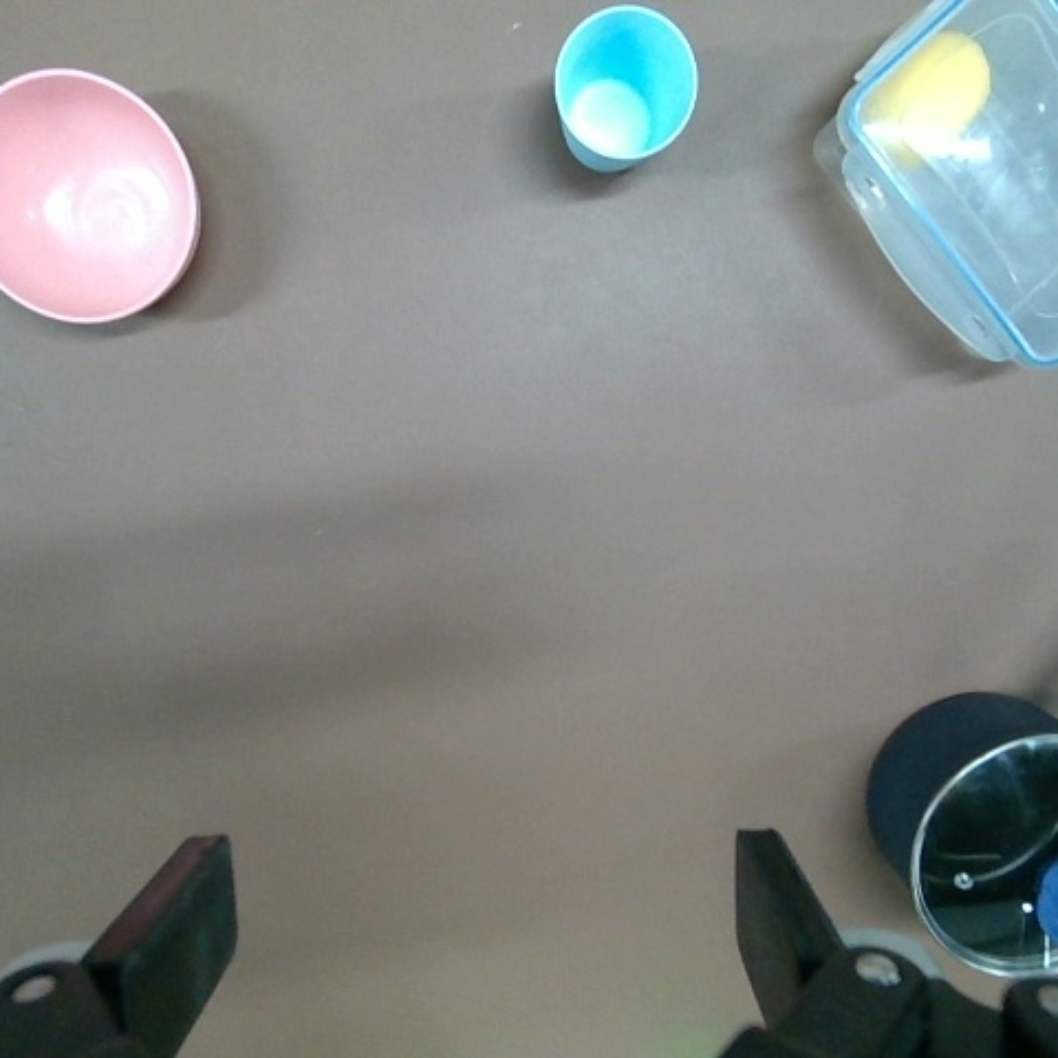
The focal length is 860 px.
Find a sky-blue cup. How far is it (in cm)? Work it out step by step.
Location: (624, 67)
Endpoints: (559, 103), (695, 69)
Size in pixels = √((695 - 559)² + (103 - 69)²) = 140 px
Physical size ≈ 8.3 cm
Distance from the camera = focal length · physical size / size in pixels = 860 · 8.3 / 140 = 51.0 cm
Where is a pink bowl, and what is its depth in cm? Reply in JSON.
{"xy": [71, 177], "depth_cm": 51.4}
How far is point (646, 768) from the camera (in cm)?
61.1
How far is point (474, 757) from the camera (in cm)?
60.5
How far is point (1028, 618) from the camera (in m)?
0.599
